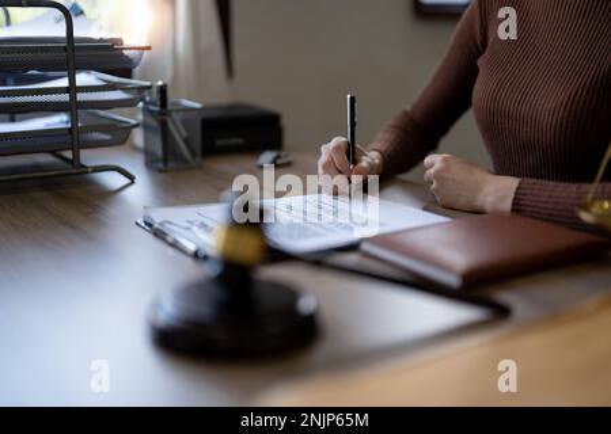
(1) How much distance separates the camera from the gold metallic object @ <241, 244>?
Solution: 83 centimeters.
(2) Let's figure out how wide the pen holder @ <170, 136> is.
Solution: 8 centimeters.
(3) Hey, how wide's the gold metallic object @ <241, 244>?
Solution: 4 centimeters.
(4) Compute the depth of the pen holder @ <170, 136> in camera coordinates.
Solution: 152 centimeters.
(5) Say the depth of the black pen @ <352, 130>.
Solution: 133 centimeters.
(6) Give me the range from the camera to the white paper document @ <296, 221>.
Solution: 114 centimeters.
